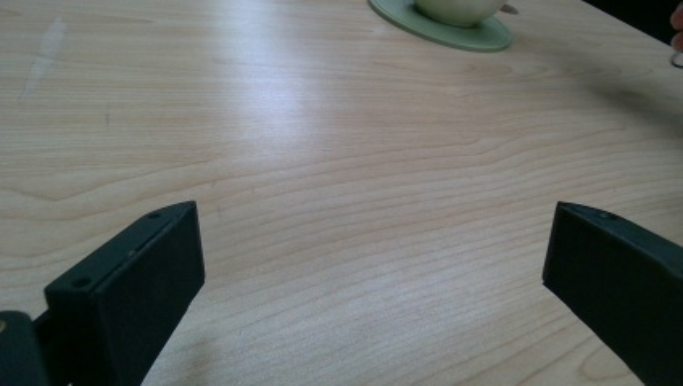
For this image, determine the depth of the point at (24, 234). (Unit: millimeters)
Around 122 mm
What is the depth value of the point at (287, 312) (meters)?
Around 0.12 m
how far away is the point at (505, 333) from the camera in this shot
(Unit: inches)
Around 5 in
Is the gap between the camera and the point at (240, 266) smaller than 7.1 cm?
No
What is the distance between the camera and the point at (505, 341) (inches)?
Around 5 in
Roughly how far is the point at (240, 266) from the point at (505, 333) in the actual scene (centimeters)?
Around 11 cm
